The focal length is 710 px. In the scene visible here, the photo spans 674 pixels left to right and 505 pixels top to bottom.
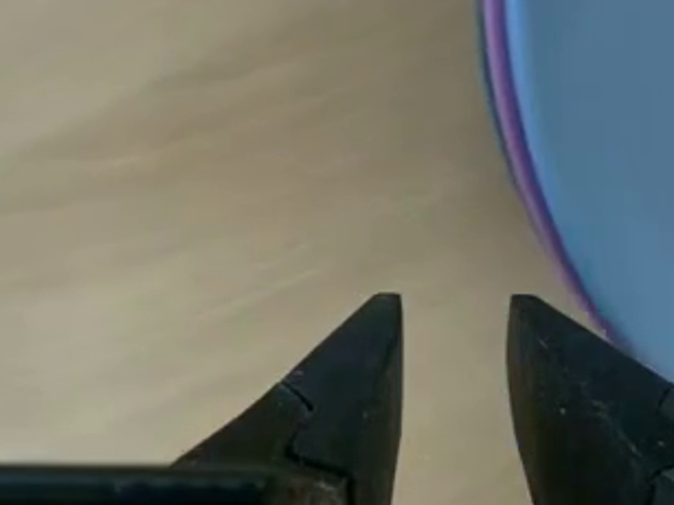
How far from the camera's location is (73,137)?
0.533 ft

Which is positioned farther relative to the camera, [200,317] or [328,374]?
[200,317]

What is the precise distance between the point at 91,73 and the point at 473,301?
0.334 feet

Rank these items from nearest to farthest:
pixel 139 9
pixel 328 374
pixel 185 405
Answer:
pixel 328 374 → pixel 139 9 → pixel 185 405

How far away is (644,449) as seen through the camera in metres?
0.063

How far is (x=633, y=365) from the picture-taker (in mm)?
79

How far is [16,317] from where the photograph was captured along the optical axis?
0.568 feet

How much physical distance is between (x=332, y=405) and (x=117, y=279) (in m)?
0.113

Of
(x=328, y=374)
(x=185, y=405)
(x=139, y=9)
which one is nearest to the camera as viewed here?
(x=328, y=374)

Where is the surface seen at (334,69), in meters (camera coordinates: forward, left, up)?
(0.158, 0.000, 0.041)

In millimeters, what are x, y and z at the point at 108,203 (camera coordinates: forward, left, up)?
(166, 51, 11)

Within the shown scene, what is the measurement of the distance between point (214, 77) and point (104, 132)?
0.090 ft

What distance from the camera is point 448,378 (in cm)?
17.7

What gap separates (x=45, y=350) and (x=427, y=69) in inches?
4.37

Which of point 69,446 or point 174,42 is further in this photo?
point 69,446

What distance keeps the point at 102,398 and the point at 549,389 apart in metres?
0.125

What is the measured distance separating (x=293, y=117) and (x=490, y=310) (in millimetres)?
66

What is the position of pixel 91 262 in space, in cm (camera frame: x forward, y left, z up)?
(17.0, 5.6, -0.2)

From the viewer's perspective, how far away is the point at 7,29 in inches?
6.18

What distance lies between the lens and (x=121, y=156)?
16.4 cm

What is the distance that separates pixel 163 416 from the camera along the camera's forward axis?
18.0cm

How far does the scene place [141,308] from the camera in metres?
0.173

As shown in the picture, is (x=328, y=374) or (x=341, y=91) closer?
(x=328, y=374)
